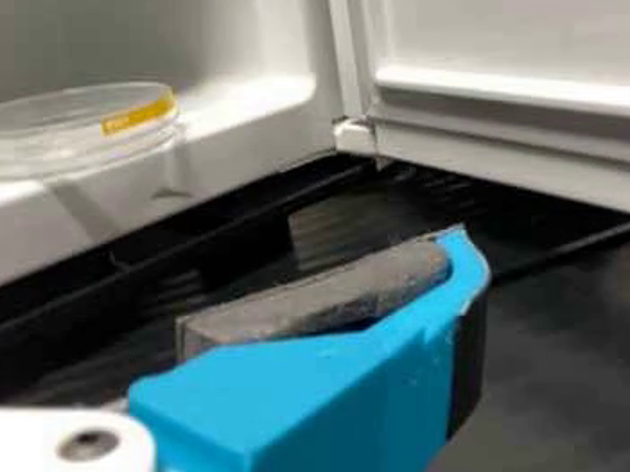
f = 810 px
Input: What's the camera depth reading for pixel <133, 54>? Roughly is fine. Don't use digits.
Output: Fifty-six centimetres
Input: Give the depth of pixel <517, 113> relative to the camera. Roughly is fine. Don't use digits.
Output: Thirty-one centimetres
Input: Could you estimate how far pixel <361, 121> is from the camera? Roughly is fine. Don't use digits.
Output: Forty-three centimetres
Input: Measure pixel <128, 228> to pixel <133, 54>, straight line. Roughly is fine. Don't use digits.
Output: Twenty-four centimetres
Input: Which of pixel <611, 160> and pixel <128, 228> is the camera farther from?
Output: Pixel <128, 228>
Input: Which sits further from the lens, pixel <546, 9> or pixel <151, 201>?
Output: Pixel <151, 201>
